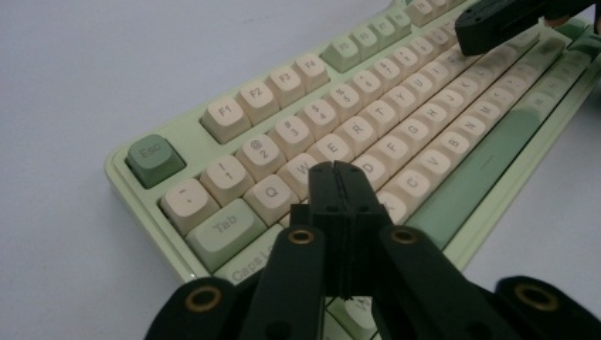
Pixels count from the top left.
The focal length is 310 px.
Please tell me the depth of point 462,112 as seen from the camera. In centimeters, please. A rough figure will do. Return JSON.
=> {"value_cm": 18}
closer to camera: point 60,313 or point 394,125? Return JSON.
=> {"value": "point 60,313"}
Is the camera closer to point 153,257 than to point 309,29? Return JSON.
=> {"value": true}
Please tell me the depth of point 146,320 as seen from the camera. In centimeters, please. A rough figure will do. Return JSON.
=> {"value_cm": 13}
